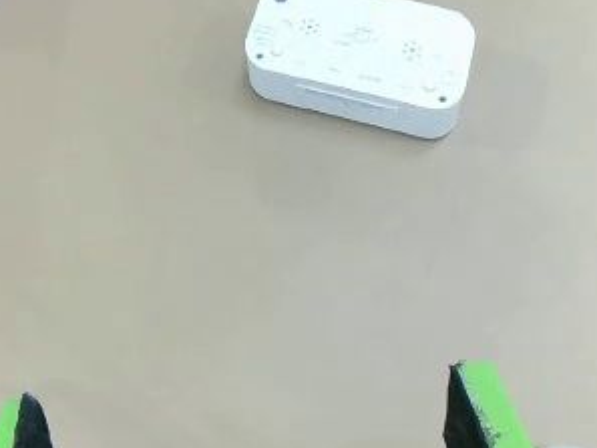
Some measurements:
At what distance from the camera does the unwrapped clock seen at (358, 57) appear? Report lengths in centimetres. About 42.6cm
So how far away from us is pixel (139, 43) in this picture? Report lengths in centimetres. About 48.8cm
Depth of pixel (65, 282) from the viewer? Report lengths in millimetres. About 444mm
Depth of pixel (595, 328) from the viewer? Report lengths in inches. About 16.7in
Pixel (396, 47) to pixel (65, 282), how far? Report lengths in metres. About 0.253m
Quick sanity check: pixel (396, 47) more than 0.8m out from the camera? No
